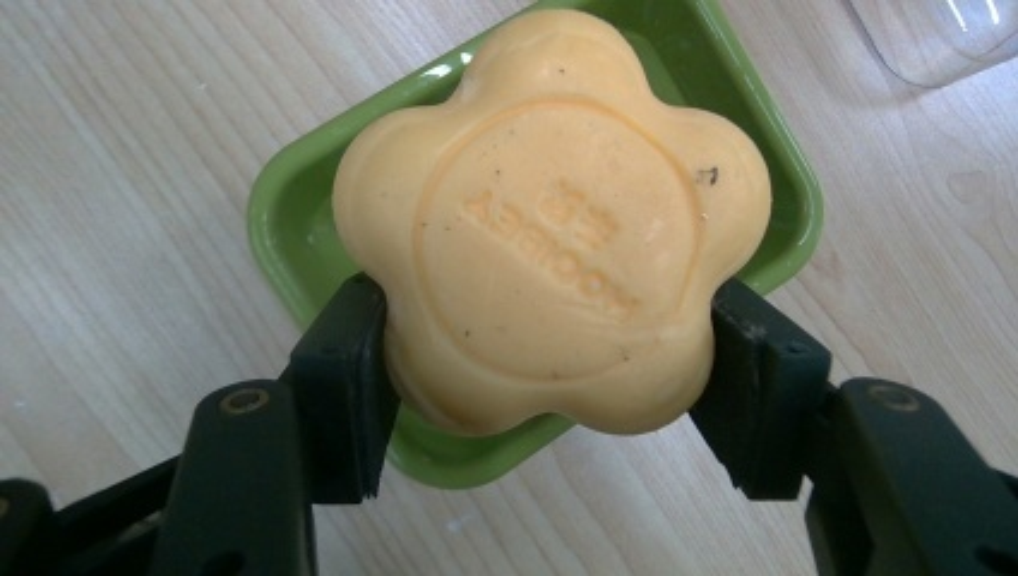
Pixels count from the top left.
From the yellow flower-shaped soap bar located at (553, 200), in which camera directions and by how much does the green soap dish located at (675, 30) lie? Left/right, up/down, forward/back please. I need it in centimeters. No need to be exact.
right: 3 cm, up: 5 cm, forward: 5 cm
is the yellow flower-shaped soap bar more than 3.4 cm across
yes
